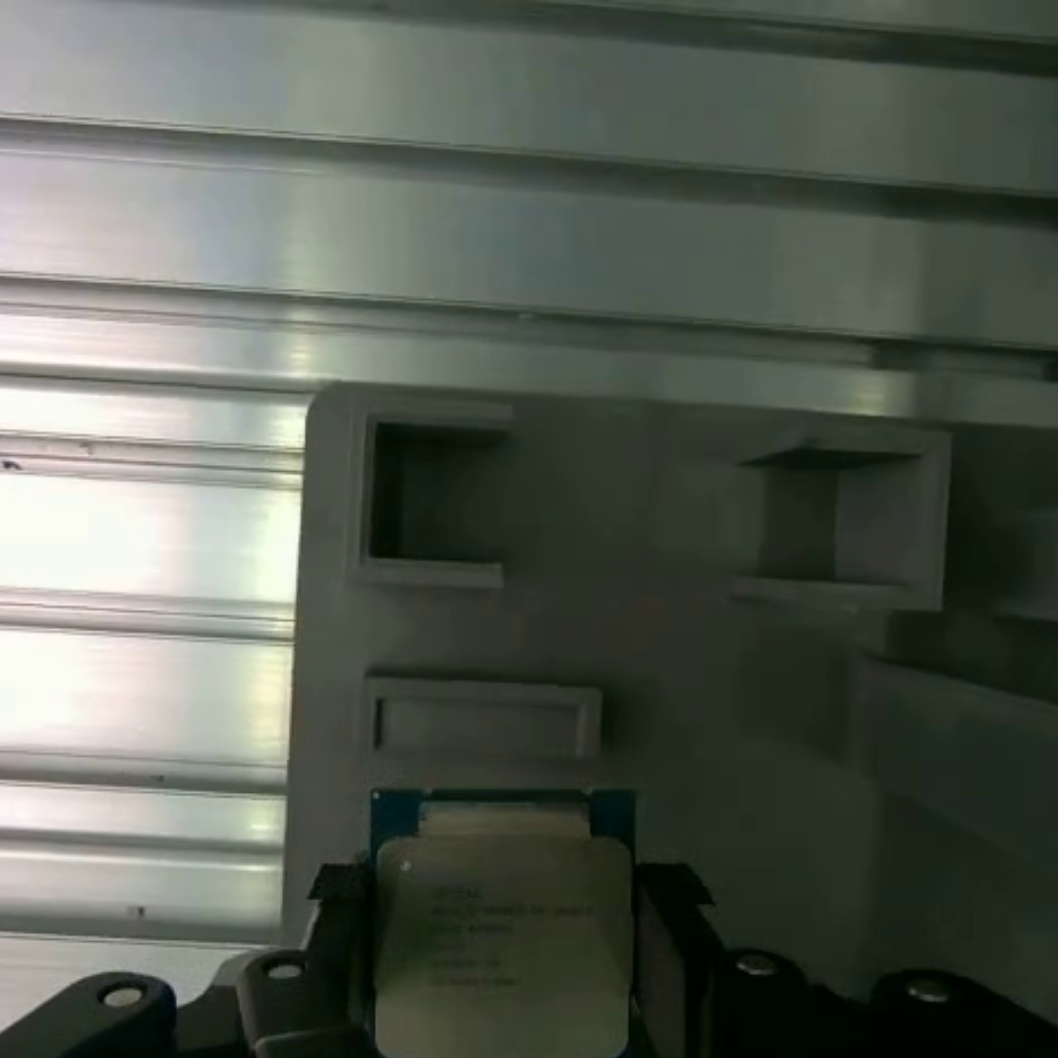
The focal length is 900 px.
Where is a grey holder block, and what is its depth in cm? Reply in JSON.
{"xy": [853, 521], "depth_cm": 21.5}
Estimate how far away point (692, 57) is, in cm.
22.5
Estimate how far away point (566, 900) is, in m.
0.14
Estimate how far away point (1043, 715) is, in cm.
15.9
